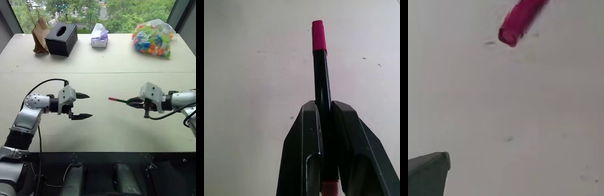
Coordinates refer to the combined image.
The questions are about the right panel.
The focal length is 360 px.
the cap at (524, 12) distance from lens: 172mm.
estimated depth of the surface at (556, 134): 187mm.
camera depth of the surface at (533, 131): 191mm.
